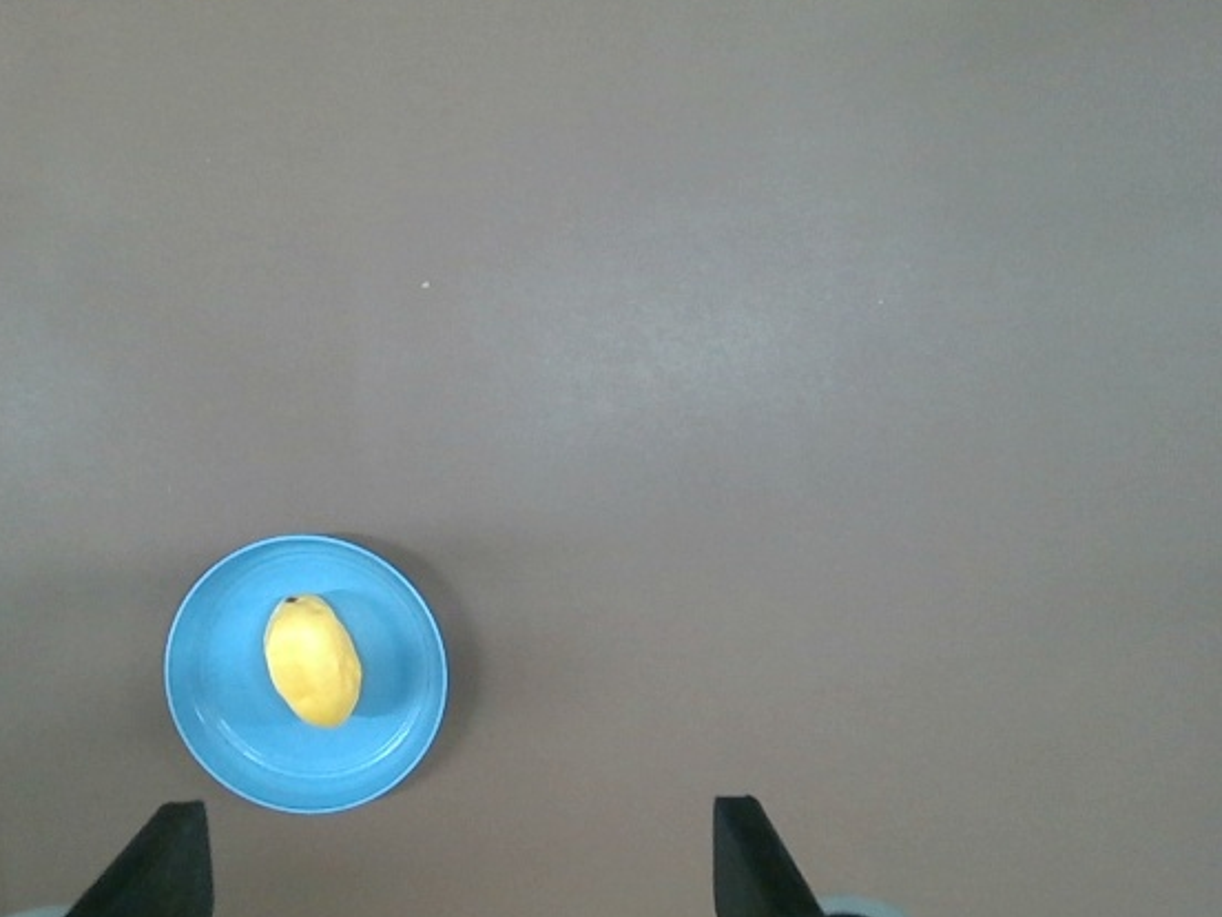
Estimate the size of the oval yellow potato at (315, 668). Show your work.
True size ≈ 8.7 cm
Endpoints: (283, 603), (342, 722)
Size in pixels = √((342 - 283)² + (722 - 603)²) = 133 px
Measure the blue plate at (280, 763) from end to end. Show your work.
True size ≈ 19.5 cm
Endpoints: (167, 674), (446, 674)
Size in pixels = 446 - 167 = 279 px
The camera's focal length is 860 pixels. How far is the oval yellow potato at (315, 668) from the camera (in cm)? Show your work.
Distance from the camera = focal length · true size / size in pixels = 860 · 8.7 / 133 = 56.3 cm
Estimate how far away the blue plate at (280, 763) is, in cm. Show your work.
Distance from the camera = focal length · true size / size in pixels = 860 · 19.5 / 279 = 60.1 cm
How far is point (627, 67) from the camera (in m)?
0.574
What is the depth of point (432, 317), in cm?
59.1
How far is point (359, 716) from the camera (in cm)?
60.4
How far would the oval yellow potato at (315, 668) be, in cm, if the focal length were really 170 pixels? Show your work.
Distance from the camera = focal length · true size / size in pixels = 170 · 8.7 / 133 = 11.1 cm
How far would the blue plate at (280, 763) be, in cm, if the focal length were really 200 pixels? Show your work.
Distance from the camera = focal length · true size / size in pixels = 200 · 19.5 / 279 = 14.0 cm
